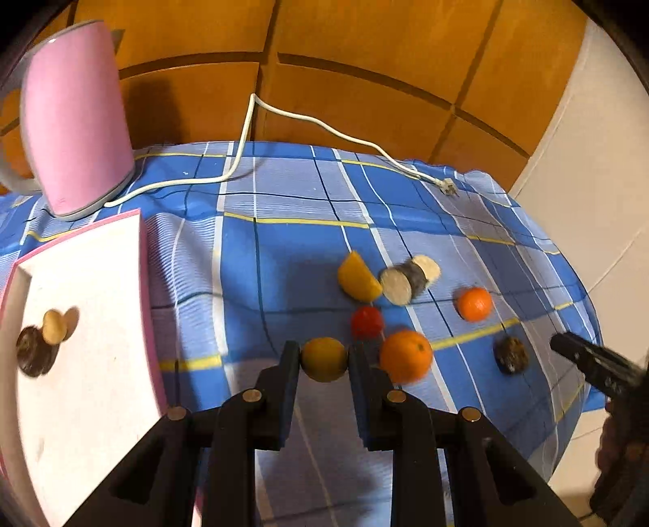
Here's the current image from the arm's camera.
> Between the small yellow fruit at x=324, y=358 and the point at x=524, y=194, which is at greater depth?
the point at x=524, y=194
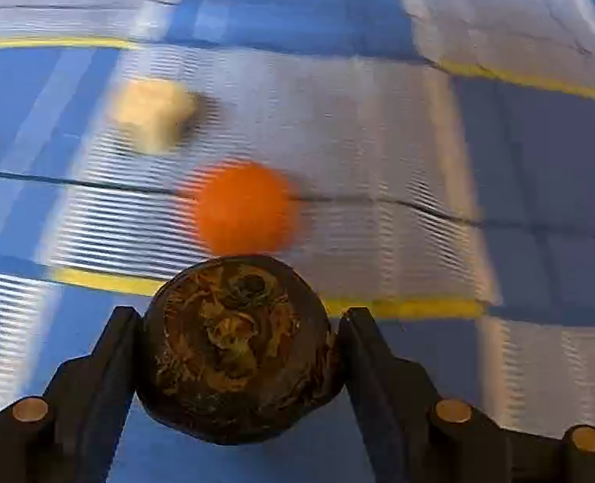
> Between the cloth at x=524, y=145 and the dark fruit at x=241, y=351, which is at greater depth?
the cloth
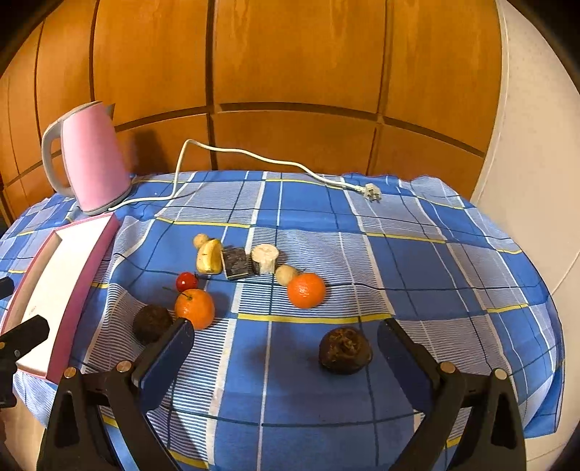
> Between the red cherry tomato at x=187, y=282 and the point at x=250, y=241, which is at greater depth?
the point at x=250, y=241
